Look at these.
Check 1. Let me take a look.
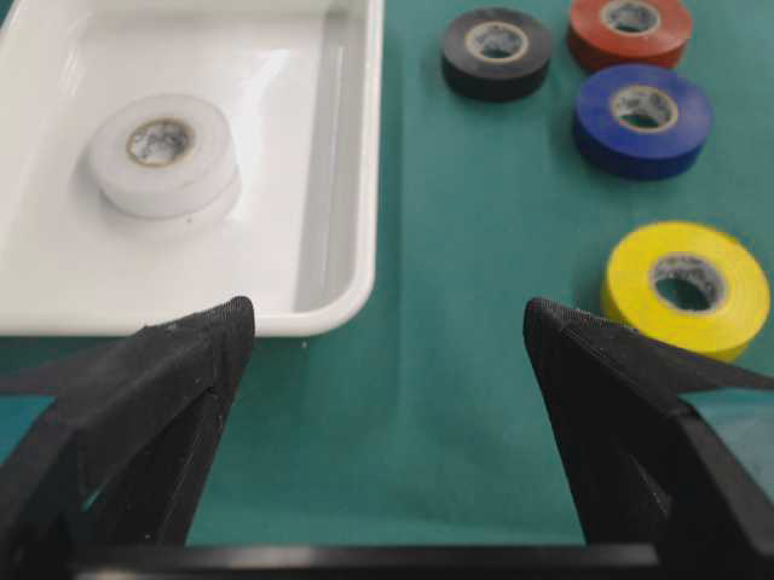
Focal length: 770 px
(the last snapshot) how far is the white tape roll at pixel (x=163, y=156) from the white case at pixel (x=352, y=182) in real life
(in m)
0.117 metres
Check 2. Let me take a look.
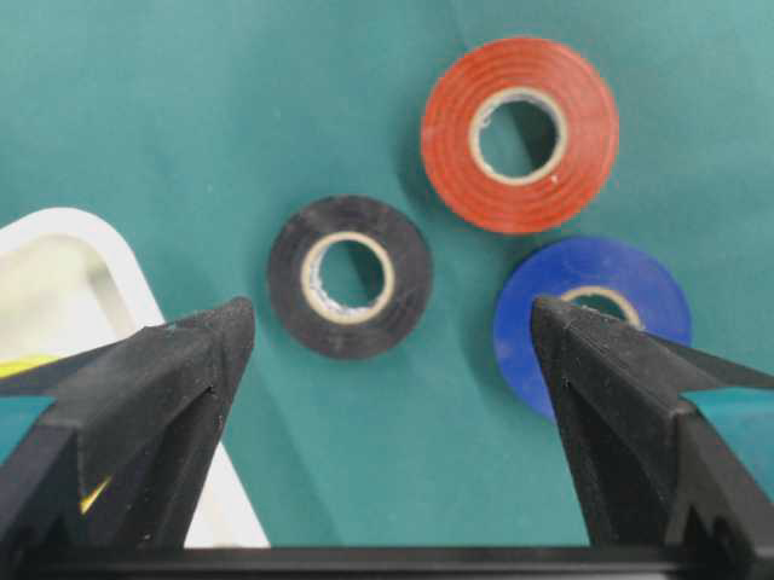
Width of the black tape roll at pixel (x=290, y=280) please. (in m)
roughly 0.068 metres
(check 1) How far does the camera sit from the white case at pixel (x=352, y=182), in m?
The camera is 0.388 metres from the white case at pixel (x=352, y=182).
